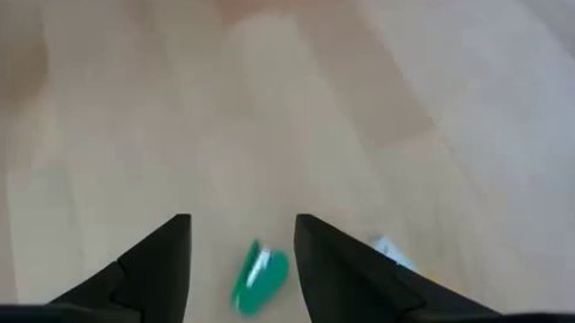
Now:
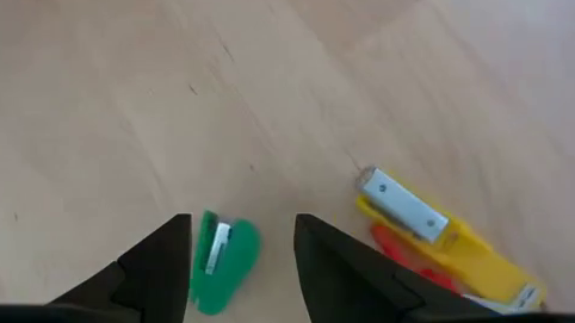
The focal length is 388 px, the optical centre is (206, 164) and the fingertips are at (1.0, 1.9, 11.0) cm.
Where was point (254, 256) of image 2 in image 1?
[284, 279]
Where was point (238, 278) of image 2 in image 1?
[270, 293]
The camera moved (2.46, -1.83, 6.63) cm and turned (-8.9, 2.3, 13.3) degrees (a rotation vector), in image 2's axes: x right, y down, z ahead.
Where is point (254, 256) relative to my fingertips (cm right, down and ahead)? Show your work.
Same point in image 1: (284, 279)
Lens distortion: small
Corrected for the turn = (284, 279) rotated by (8.9, -2.3, -13.3) degrees = (283, 197)
Parallax in y = 197 − 256 = -59 px
Pixels from centre = 197 − 164 = 33 px
Depth = (focal length × move down − pixels from centre × move ahead) ÷ parallax = (388 × (-1.83) − 33 × 6.63) ÷ (-59) = (-710.04 − 218.79) ÷ (-59) = -928.83 ÷ (-59) = 15.7 cm
Right of the camera = (x − centre x) × depth ÷ focal length = (254 − 206) × 15.7 ÷ 388 = 1.9 cm
Down from the camera = (y − centre y) × depth ÷ focal length = (256 − 164) × 15.7 ÷ 388 = 3.7 cm
Offset = (right, down, depth) − fingertips = (1.9, 3.7, 15.7) − (1.0, 1.9, 11.0) = (0.9, 1.8, 4.7) cm
If I closed now, would that point be between the fingertips? no
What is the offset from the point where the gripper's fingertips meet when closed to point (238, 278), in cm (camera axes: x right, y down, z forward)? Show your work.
Same point in image 1: (270, 293)
Lens distortion: small
Corrected for the turn = (270, 293) rotated by (8.9, -2.3, -13.3) degrees = (272, 213)
Parallax in y = 213 − 278 = -65 px
Pixels from centre = 213 − 164 = 49 px
Depth = (focal length × move down − pixels from centre × move ahead) ÷ parallax = (388 × (-1.83) − 49 × 6.63) ÷ (-65) = (-710.04 − 324.87) ÷ (-65) = -1034.91 ÷ (-65) = 15.9 cm
Right of the camera = (x − centre x) × depth ÷ focal length = (238 − 206) × 15.9 ÷ 388 = 1.3 cm
Down from the camera = (y − centre y) × depth ÷ focal length = (278 − 164) × 15.9 ÷ 388 = 4.7 cm
Offset = (right, down, depth) − fingertips = (1.3, 4.7, 15.9) − (1.0, 1.9, 11.0) = (0.3, 2.8, 4.9) cm
If I closed now, would that point be between the fingertips? no
